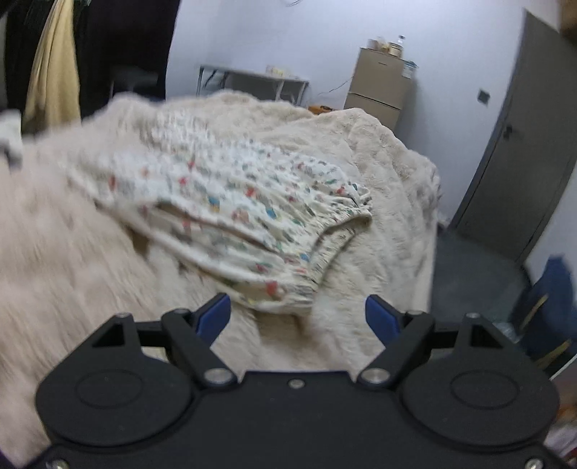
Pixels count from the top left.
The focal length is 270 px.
Q1. If I drew a straight line from the spot at 456,240 to the spot at 454,296, how long would it be in m?
A1. 0.77 m.

Q2. If I drew a straight line from the spot at 488,84 to the spot at 320,185, how long would it be in m?
A2. 2.03 m.

Q3. If I drew a straight line from the spot at 189,93 to the spot at 241,455, how long would it be in m?
A3. 3.09 m.

Q4. Along the viewing direction, how far away is the spot at 189,93 in m?
A4. 2.41 m.

